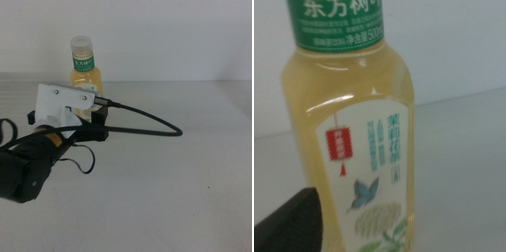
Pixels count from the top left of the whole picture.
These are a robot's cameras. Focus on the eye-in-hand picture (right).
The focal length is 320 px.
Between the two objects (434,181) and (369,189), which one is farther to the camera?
(434,181)

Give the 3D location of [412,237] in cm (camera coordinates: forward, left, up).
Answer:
(24.6, -2.5, -8.7)

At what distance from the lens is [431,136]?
0.359 meters

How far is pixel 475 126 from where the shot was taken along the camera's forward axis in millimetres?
367

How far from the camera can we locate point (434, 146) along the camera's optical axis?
34.7 centimetres

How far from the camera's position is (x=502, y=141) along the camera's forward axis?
34.4 cm

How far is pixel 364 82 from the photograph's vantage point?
0.188 metres

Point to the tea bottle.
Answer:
(353, 139)

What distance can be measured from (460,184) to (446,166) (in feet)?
0.094

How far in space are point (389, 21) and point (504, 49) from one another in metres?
0.155

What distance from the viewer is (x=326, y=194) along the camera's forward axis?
0.616ft

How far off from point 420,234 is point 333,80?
144 millimetres

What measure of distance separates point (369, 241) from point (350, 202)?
40 millimetres

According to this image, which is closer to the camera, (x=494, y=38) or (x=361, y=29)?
(x=361, y=29)

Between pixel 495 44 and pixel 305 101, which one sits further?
pixel 495 44

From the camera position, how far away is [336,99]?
6.86 inches

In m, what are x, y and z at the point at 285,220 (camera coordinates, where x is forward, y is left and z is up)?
(0.093, 0.027, -0.027)

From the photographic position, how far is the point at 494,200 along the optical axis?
275mm
